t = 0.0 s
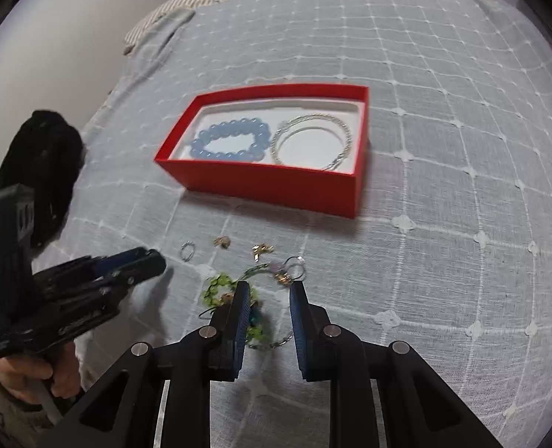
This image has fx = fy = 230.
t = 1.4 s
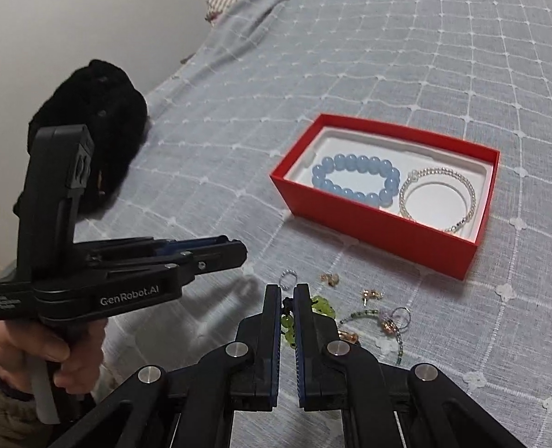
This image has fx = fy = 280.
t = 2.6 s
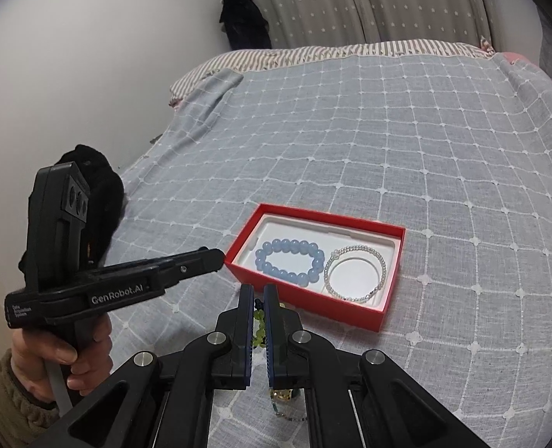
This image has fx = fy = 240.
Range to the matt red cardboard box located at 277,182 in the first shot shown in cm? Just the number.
15.5
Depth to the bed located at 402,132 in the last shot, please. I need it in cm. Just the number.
45.8
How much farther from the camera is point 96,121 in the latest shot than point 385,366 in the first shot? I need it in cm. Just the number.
112.9
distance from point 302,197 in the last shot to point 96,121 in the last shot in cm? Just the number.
166.1
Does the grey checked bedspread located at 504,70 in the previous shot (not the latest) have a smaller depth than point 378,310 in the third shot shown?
No
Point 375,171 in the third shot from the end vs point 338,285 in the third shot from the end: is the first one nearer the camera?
No
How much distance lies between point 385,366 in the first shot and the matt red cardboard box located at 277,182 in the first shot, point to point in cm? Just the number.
12.8
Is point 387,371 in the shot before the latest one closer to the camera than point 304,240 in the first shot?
Yes
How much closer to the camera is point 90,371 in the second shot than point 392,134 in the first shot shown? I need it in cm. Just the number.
4.6
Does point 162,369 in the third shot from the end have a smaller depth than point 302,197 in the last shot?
Yes
